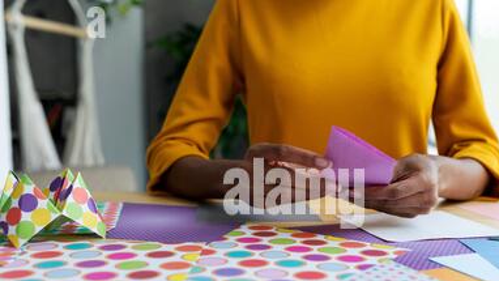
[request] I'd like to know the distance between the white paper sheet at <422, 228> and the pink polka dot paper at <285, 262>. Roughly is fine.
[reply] Around 30 cm.
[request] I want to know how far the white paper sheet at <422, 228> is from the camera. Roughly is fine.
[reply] Looks like 137 cm.
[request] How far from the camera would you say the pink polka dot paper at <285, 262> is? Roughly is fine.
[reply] The pink polka dot paper at <285, 262> sits about 116 cm away.
